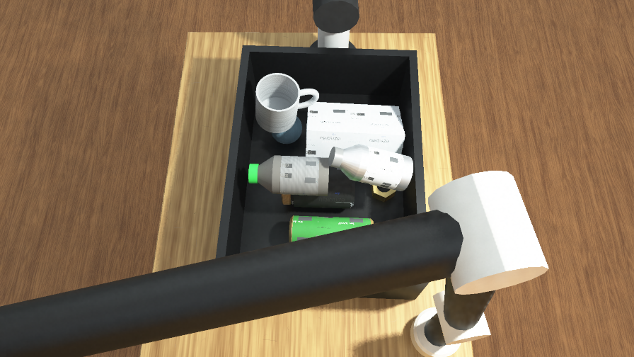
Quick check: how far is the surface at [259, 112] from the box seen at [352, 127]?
about 155 millimetres

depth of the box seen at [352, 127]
about 826 millimetres

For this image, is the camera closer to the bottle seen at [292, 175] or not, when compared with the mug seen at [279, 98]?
yes

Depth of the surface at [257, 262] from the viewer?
about 306 millimetres

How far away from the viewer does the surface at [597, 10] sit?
about 2080 millimetres

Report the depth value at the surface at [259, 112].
about 833 millimetres

